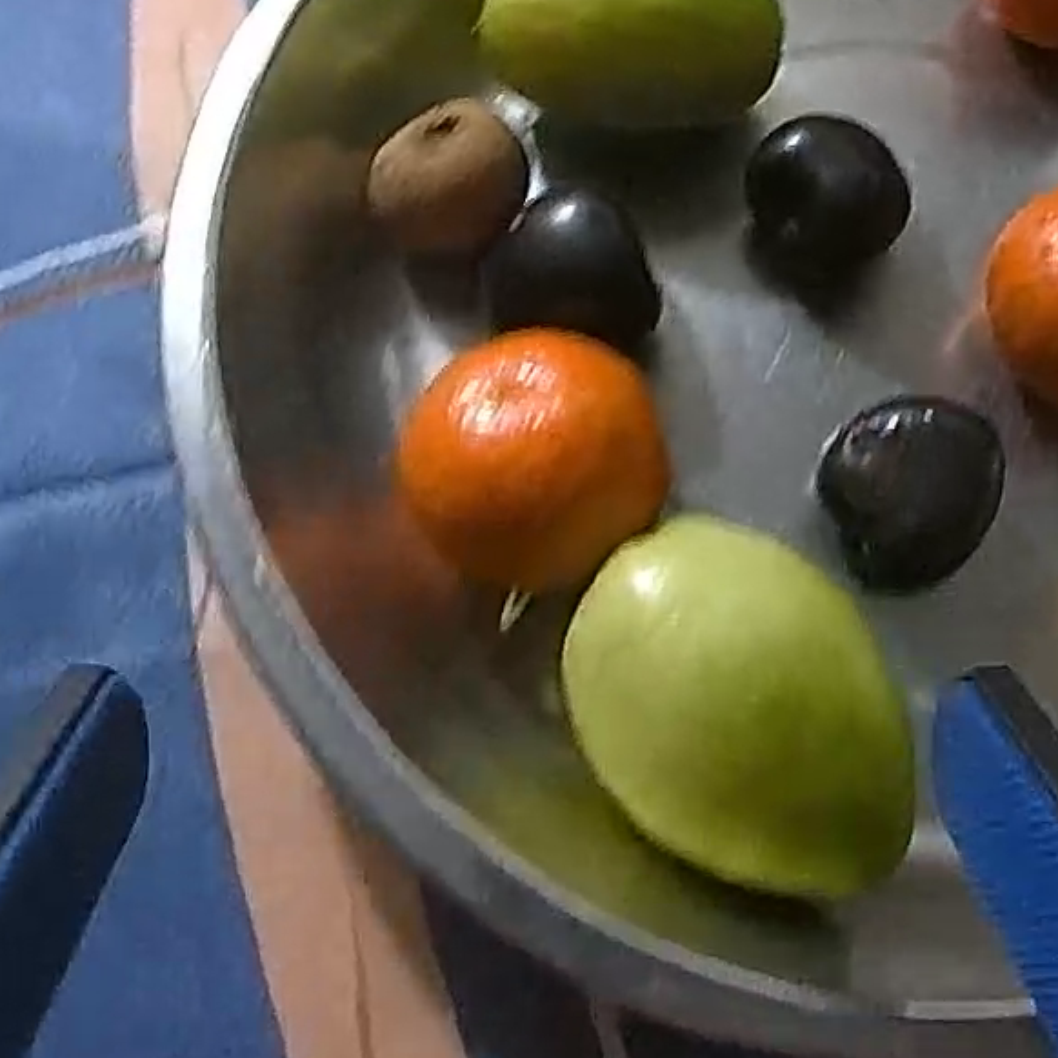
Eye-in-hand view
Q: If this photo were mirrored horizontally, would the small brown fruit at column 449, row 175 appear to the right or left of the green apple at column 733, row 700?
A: Right.
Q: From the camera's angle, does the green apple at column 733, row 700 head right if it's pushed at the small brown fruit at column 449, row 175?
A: No.
